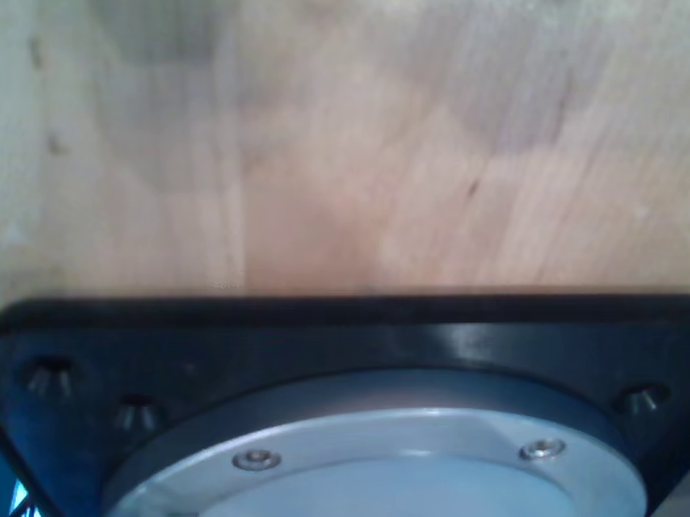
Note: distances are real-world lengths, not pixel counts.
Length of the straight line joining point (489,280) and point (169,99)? 6.2 cm
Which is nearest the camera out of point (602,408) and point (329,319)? point (329,319)
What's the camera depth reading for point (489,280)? 13.5 cm
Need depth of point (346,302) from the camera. 13.5 cm
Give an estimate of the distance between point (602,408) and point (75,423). 10.0 cm
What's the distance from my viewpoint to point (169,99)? 10.3 cm
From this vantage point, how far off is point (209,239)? 12.3 cm
